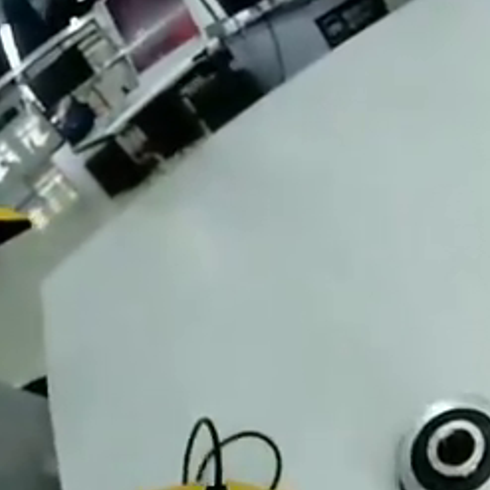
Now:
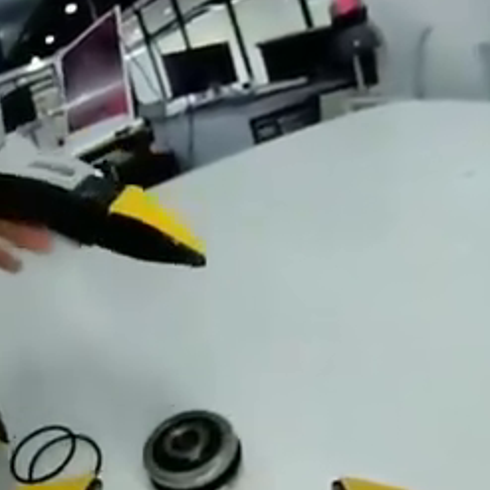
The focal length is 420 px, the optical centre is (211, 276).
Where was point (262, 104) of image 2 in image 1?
[322, 2]
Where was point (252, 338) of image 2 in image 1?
[463, 276]
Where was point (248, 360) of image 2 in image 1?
[470, 307]
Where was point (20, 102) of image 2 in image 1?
[73, 62]
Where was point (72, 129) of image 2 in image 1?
[140, 70]
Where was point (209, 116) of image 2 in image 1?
[272, 24]
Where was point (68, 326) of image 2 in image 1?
[215, 292]
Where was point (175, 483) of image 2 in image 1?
out of view
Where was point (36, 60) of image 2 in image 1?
[75, 20]
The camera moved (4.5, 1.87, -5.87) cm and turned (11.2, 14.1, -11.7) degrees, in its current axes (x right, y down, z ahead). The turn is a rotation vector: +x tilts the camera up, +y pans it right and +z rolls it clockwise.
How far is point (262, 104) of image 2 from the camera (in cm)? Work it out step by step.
Same point in image 1: (322, 2)
Lens distortion: too large to triangulate
Depth by eye ~ 206.0 cm
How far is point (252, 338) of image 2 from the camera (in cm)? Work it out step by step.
Same point in image 1: (463, 276)
Lens distortion: too large to triangulate
Depth by eye ~ 25.6 cm
